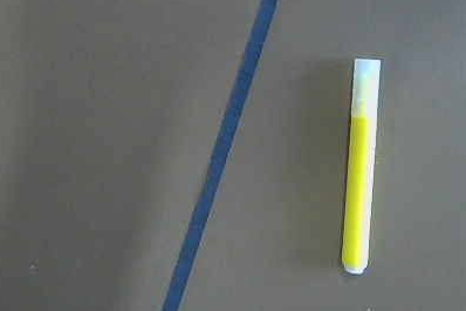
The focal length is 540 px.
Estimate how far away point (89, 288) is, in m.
0.350
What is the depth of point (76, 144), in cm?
34.6
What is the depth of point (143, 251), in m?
0.348
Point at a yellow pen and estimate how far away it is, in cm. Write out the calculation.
Location: (360, 173)
Edges: (353, 274), (367, 58)
Size in pixels = √((367 − 353)² + (274 − 58)²) = 216 px
True size ≈ 13.5 cm
Depth = focal length × true size / size in pixels = 540 × 13.5 / 216 = 33.8 cm
